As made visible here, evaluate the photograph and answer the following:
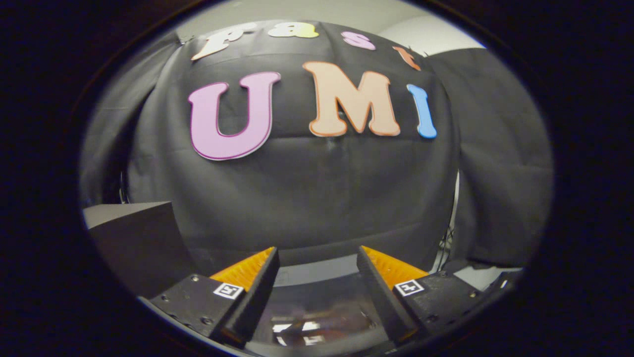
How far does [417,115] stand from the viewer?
1.394 ft

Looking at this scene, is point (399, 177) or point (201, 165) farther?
point (399, 177)

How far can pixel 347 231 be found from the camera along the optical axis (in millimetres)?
392

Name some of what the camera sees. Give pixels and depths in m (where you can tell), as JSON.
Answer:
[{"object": "box", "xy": [138, 237]}, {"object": "washing machine lid", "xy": [317, 317]}, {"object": "cloth wall", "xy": [317, 198], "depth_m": 0.365}]

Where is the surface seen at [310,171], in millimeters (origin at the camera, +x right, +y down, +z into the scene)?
(-25, -33, 356)

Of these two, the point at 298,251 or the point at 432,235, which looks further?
the point at 432,235

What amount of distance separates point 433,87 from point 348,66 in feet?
1.40

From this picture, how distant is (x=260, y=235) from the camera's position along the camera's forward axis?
0.34 meters

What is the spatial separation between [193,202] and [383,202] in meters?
0.48

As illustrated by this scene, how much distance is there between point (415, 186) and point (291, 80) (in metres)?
0.49

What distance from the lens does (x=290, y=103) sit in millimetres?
327

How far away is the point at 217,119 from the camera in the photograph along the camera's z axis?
0.28 m

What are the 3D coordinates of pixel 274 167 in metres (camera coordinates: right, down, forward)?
(-0.102, -0.043, 0.336)

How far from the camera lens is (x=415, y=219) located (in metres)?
0.45

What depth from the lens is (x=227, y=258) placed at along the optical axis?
0.32 m

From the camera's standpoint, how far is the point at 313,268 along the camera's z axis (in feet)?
1.21

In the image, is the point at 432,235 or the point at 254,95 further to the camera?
the point at 432,235

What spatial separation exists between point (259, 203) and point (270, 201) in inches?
0.95
